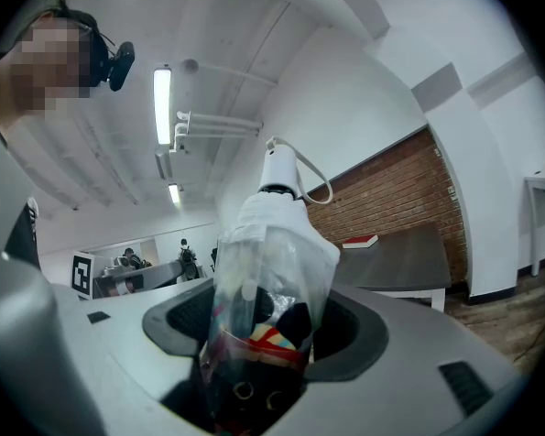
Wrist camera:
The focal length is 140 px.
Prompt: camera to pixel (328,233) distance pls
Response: 5.8 ft

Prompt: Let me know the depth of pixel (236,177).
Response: 11.1 ft

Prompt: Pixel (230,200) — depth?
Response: 13.2 ft

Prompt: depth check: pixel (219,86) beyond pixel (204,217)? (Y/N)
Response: N

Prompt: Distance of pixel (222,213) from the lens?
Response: 16.5 ft

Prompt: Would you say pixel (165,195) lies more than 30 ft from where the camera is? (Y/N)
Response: N

